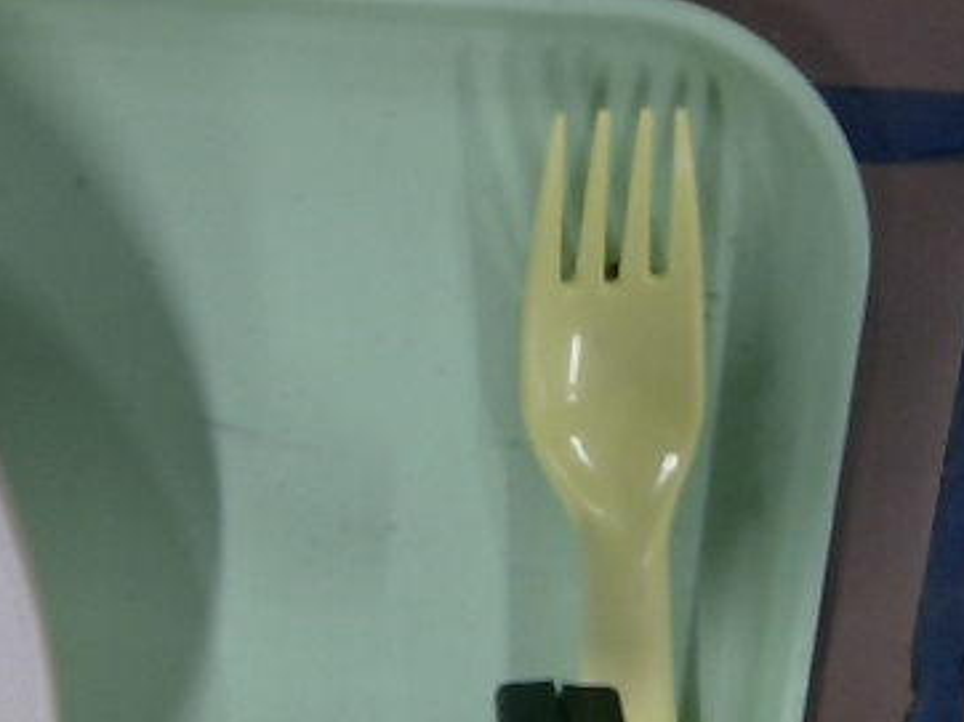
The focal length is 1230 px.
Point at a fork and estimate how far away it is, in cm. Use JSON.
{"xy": [611, 323], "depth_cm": 16.6}
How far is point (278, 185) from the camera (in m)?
0.167
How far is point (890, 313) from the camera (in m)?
0.175
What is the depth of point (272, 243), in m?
0.169
